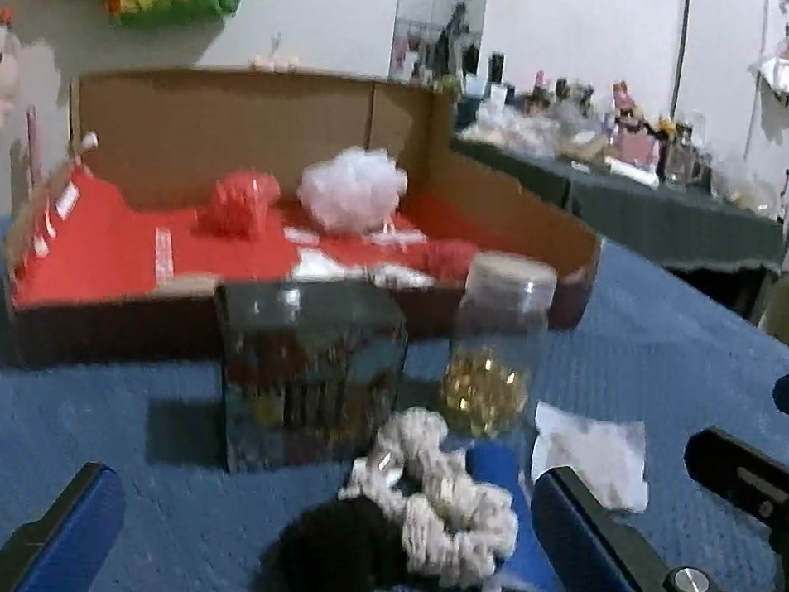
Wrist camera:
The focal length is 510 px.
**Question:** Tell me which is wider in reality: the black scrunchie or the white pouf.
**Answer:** The white pouf

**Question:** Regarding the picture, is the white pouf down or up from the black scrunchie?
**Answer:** Up

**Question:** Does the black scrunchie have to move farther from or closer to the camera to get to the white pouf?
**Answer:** Farther

